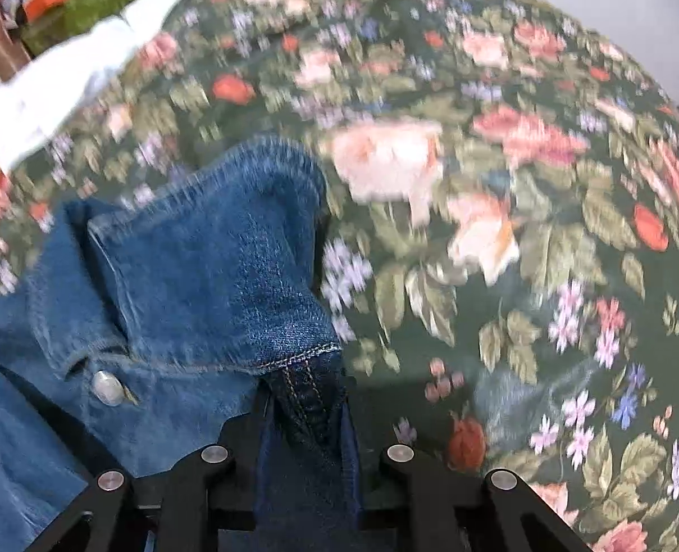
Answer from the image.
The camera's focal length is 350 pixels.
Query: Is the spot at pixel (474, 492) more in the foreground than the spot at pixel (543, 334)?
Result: yep
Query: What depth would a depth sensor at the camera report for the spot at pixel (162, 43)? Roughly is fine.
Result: around 27 centimeters
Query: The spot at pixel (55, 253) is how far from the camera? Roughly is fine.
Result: around 14 centimeters
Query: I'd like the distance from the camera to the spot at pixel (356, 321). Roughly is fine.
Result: around 14 centimeters
